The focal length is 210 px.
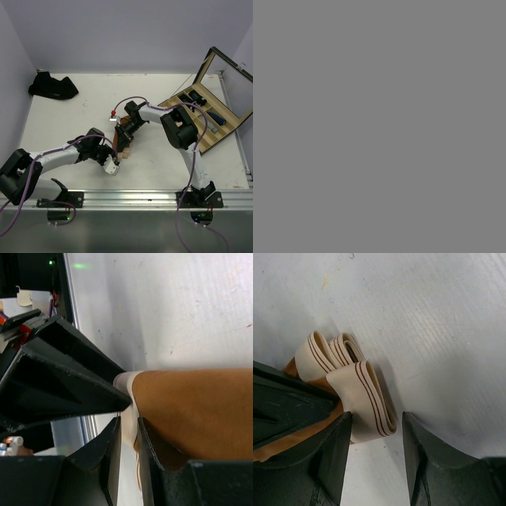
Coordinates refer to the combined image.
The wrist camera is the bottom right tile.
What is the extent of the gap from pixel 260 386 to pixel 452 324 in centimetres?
12.5

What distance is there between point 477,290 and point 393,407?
94 mm

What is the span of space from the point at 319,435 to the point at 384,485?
0.102 meters

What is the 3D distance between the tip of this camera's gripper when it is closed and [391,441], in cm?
2.9

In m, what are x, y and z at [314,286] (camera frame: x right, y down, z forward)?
(-0.053, -0.076, 0.170)

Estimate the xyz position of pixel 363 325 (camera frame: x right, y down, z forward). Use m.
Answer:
(-0.012, -0.040, 0.154)

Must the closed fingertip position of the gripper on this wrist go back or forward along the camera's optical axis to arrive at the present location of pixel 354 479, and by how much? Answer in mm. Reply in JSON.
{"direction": "forward", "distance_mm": 42}

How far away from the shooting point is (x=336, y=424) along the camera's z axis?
0.117 meters

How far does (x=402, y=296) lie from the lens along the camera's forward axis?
0.445 ft

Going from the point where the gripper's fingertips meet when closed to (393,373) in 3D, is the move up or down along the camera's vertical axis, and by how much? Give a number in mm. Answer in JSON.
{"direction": "up", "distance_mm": 30}

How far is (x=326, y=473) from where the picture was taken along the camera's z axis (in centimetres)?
8.4

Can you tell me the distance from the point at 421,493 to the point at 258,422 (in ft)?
0.371

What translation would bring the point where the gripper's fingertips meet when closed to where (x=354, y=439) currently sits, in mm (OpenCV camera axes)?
(-18, 20, 8)

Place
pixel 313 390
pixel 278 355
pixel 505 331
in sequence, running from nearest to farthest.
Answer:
1. pixel 505 331
2. pixel 313 390
3. pixel 278 355

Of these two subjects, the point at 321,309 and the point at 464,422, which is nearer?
the point at 464,422

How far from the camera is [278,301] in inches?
7.64

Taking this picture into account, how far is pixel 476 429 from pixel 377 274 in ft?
0.403

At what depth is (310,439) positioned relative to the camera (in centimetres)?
9.6

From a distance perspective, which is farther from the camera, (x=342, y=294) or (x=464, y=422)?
(x=342, y=294)

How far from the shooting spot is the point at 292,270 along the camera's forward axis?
17.8 centimetres

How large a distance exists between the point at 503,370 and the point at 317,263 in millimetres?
156

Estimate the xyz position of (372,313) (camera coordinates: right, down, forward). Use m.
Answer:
(-0.005, -0.047, 0.149)

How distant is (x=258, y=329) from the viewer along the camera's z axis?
21.5cm

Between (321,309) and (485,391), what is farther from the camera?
(321,309)

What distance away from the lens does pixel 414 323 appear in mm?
135

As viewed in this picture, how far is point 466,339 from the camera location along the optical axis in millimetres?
121

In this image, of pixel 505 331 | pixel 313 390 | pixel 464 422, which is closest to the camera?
pixel 505 331
